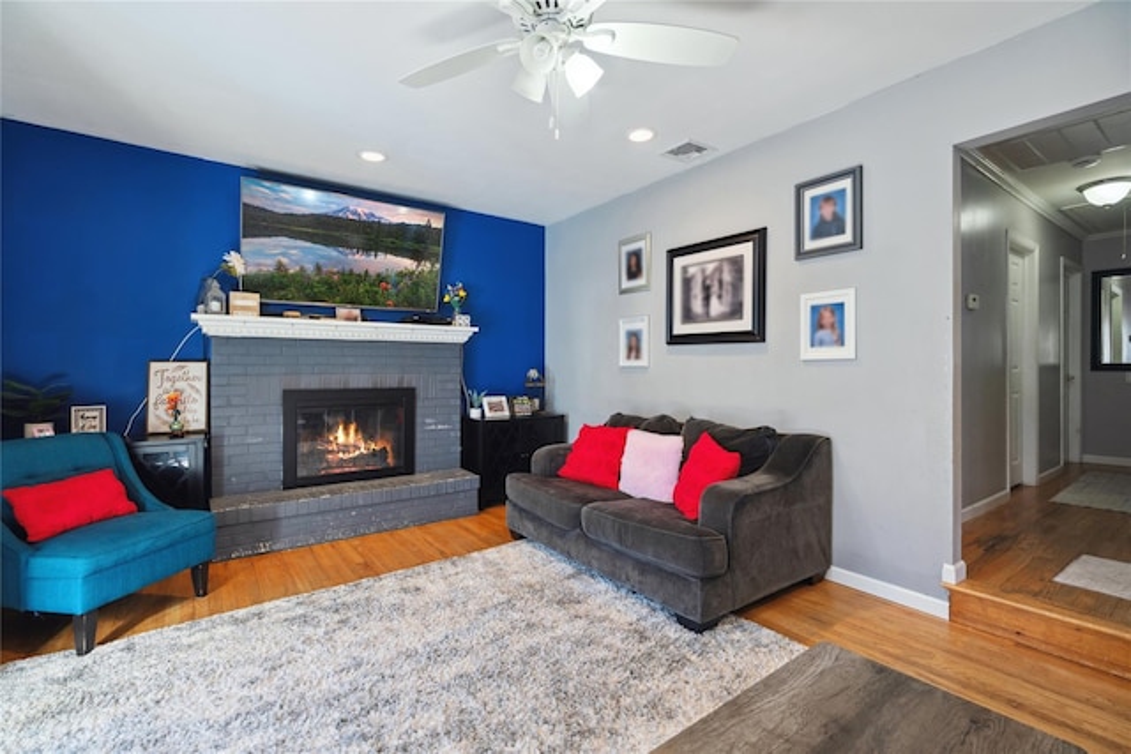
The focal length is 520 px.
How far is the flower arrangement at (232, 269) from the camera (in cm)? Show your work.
Opposite edges: (237, 250), (237, 290)
Actual span ≈ 27.8 cm
Span in pixels = 290 − 250 = 40 px
Distance from the camera = focal length × actual span / span in pixels = 520 × 27.8 / 40 = 361.4 cm
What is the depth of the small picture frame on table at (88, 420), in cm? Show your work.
Opposite edges: (69, 419), (107, 419)
Actual span ≈ 23.1 cm
Span in pixels = 107 − 69 = 38 px
Distance from the camera = focal length × actual span / span in pixels = 520 × 23.1 / 38 = 316.1 cm
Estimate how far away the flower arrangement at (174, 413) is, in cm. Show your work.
Opposite edges: (173, 390), (176, 437)
Actual span ≈ 31.3 cm
Span in pixels = √((176 − 173)² + (437 − 390)²) = 47 px
Distance from the camera = focal length × actual span / span in pixels = 520 × 31.3 / 47 = 346.3 cm
